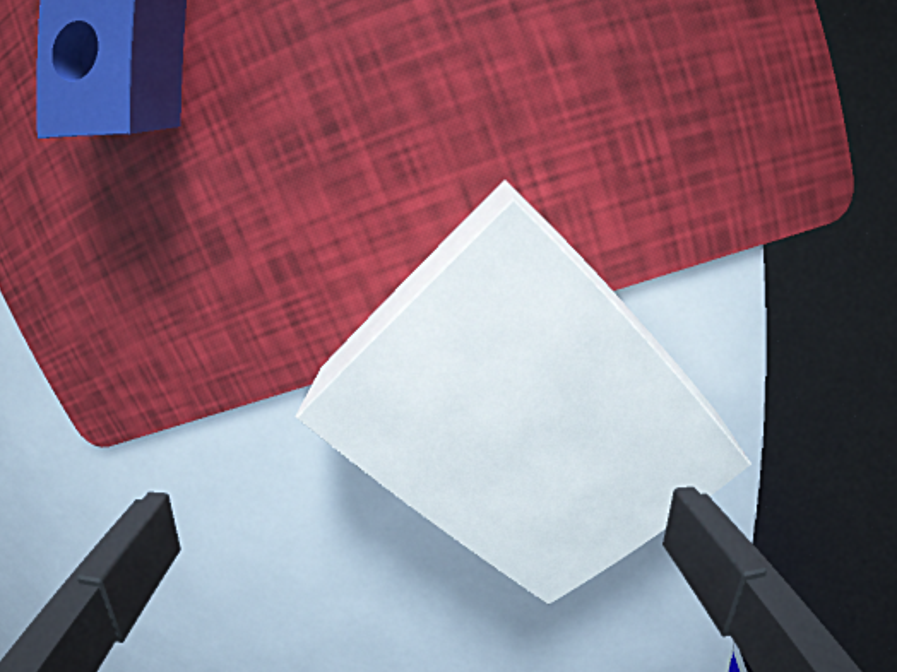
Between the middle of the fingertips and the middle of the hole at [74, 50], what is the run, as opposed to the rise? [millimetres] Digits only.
183
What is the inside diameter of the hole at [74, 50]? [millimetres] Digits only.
25
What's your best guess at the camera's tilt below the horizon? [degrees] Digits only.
67
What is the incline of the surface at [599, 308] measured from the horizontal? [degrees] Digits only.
0
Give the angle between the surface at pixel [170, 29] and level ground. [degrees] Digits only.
90
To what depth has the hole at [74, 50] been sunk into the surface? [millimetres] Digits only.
20
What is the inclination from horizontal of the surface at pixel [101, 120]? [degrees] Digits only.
0
